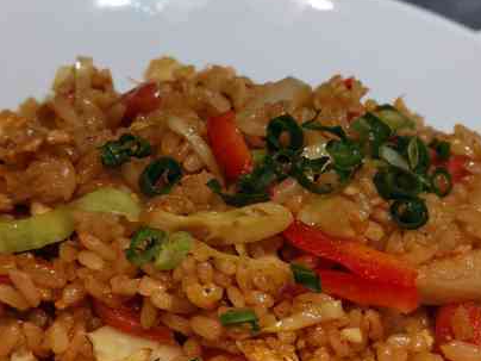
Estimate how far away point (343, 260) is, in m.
0.171
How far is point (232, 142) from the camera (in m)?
0.188
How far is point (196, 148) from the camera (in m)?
0.206
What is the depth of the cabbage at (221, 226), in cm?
17.5
